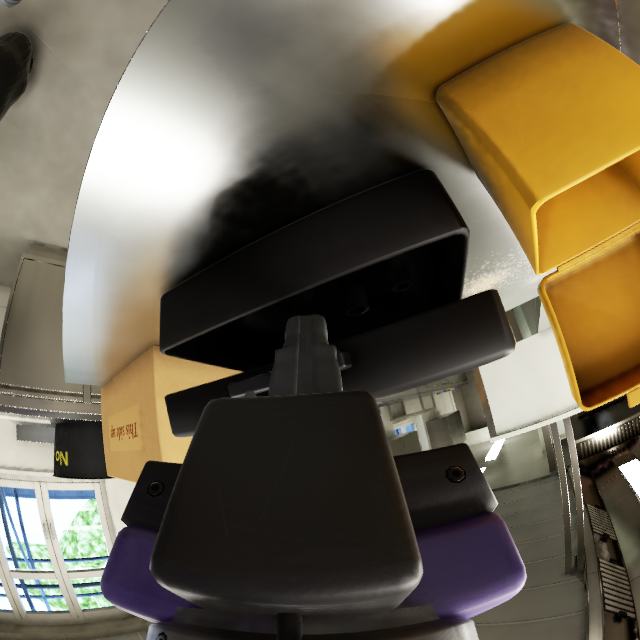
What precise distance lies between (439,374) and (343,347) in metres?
0.057

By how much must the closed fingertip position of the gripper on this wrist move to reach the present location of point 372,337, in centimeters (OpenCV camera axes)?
(3.7, 0.5, -0.5)

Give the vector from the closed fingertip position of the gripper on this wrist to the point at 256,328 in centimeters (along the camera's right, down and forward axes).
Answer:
(-7.6, 0.6, 20.6)

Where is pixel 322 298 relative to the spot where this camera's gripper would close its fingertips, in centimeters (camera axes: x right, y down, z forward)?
(1.0, -2.9, 16.4)

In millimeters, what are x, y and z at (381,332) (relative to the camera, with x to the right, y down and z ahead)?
(35, 7, 162)

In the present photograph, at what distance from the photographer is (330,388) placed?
0.332 feet

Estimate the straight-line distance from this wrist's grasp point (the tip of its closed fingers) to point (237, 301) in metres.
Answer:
0.068

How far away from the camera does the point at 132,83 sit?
8.3cm

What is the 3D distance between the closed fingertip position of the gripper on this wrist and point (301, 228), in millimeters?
78

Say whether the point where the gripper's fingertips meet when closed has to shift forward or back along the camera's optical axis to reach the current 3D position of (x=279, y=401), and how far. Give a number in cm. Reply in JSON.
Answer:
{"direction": "back", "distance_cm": 12.0}

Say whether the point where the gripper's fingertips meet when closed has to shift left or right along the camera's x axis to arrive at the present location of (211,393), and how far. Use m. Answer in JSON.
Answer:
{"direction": "left", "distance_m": 0.073}

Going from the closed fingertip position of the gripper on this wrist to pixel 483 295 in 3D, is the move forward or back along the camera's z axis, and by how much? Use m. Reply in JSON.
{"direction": "back", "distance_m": 0.026}

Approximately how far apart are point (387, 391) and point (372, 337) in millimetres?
32

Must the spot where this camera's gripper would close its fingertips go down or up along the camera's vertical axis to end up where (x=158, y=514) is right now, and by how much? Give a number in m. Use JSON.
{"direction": "down", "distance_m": 0.037}

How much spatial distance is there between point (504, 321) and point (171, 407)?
9.90 inches

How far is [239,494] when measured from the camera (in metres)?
0.031

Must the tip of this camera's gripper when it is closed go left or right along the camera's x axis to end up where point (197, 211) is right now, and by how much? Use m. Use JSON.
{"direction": "left", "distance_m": 0.076}

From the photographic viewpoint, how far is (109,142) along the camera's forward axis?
0.106 metres

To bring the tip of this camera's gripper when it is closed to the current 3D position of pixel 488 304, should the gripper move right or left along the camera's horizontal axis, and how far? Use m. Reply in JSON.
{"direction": "right", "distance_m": 0.100}

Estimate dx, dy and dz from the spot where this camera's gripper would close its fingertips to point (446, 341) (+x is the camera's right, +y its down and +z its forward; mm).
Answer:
(76, 7, -21)
